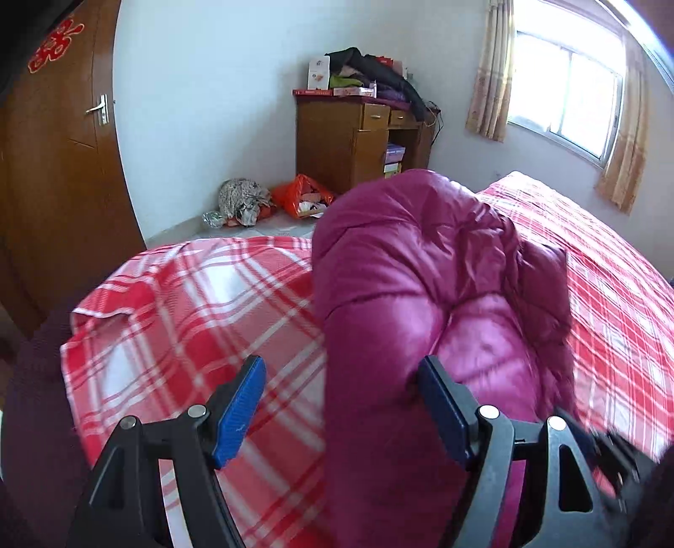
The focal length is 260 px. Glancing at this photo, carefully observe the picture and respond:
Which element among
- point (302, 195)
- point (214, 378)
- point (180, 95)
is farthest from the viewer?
point (302, 195)

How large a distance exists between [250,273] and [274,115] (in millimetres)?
1594

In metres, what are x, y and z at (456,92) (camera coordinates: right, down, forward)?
(0.994, -1.691, 1.565)

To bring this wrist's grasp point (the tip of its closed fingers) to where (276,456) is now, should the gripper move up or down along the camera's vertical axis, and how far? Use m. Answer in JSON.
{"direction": "down", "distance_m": 0.066}

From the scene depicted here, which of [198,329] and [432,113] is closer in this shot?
[198,329]

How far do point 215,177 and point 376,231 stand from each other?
1.538 meters

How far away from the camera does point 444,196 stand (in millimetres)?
179

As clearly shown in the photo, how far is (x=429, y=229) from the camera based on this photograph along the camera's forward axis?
17.5 centimetres

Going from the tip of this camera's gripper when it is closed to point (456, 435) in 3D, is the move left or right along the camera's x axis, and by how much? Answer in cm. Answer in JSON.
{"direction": "right", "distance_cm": 3.7}

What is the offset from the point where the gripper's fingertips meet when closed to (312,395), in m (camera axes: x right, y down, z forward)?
(-0.018, 0.036, 0.035)

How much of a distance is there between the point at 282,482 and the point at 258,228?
1472 mm

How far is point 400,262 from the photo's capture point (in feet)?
0.490

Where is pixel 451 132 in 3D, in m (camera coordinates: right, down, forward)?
(0.986, -1.389, 1.818)

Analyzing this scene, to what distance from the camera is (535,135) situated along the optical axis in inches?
52.98

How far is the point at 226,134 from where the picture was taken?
121.4cm

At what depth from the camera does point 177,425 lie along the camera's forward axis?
0.062 metres

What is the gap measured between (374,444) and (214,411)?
0.065 metres

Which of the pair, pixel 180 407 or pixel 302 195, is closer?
pixel 180 407

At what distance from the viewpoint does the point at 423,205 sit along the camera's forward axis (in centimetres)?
17.8

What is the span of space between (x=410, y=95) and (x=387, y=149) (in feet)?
1.549

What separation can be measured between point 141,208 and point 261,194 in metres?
0.744

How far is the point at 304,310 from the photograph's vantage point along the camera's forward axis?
8.79 inches

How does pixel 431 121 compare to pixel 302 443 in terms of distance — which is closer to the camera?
pixel 302 443

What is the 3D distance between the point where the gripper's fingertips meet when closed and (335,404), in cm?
2.5

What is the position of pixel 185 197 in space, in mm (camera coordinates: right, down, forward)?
(-898, -546, 1249)

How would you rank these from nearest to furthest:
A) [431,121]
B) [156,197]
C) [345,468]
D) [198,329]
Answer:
1. [345,468]
2. [198,329]
3. [156,197]
4. [431,121]

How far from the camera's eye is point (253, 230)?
4.664 feet
